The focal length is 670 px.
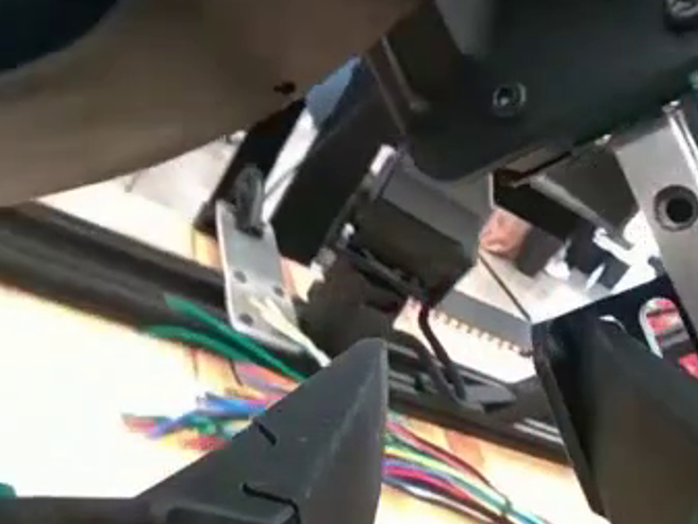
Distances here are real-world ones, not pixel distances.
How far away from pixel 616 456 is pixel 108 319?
356 mm

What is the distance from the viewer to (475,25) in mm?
96

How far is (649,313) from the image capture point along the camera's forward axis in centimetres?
10.3

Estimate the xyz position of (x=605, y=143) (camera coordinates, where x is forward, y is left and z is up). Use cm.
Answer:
(10.0, -4.0, 1.8)

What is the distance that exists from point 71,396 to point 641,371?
302mm

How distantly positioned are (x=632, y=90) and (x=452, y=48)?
2.7cm

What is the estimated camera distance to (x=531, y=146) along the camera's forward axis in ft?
0.315

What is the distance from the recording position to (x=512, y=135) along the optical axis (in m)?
0.096

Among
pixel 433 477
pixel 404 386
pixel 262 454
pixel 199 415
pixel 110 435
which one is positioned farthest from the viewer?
pixel 404 386

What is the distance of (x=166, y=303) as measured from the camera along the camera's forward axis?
1.339ft

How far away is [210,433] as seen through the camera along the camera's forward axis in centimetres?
35.0

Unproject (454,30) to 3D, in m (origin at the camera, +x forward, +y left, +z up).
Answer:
(0.098, -0.016, 0.034)

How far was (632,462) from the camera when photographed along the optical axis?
0.076 meters

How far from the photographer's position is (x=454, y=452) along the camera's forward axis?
1.501 ft

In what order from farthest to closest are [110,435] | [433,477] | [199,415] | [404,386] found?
[404,386] → [433,477] → [199,415] → [110,435]

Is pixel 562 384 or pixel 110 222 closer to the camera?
pixel 562 384

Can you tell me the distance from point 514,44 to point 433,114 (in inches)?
0.62

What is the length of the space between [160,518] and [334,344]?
1.362 ft

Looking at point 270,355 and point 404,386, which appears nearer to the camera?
point 270,355

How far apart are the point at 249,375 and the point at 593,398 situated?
33.2cm

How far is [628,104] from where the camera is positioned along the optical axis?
92mm

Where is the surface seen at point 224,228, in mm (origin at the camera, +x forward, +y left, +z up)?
(525, 93, 26)

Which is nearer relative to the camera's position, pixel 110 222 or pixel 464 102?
pixel 464 102
